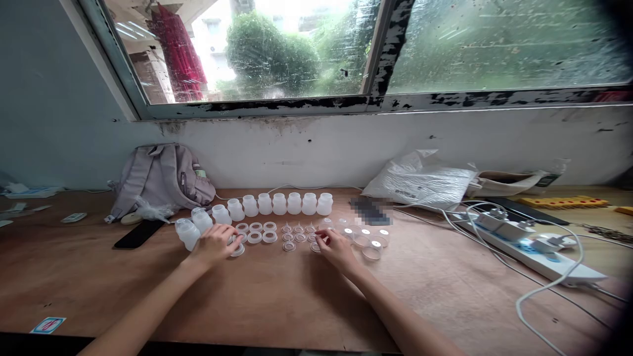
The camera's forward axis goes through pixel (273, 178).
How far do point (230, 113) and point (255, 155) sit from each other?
0.24 metres

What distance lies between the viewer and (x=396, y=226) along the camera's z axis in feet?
1.64

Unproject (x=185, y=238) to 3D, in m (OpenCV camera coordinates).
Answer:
(-0.236, 0.214, 0.420)

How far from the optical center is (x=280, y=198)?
1.777 ft

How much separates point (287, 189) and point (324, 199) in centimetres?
23.0

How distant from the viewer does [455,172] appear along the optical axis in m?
0.61

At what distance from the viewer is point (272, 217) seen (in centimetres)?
56.2

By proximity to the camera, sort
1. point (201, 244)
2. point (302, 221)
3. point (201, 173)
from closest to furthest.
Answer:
point (201, 244) → point (302, 221) → point (201, 173)

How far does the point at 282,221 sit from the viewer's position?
20.96 inches

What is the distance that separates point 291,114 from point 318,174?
1.144 feet

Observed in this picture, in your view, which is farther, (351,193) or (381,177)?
(351,193)

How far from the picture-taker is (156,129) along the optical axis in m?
0.63

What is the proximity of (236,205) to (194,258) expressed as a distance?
9.07 inches

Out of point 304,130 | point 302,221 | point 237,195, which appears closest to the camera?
point 302,221

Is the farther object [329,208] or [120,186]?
[120,186]

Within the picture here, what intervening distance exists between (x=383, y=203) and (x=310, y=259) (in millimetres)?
410

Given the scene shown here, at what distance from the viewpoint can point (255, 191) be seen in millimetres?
796

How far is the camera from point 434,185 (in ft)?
1.86

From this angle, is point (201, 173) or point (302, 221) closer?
point (302, 221)

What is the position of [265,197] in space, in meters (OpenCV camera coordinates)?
(-0.027, 0.087, 0.552)

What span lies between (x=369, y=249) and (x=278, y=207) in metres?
0.30

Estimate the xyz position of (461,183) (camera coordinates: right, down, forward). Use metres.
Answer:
(0.655, 0.022, 0.546)

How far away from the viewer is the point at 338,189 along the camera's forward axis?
2.448ft
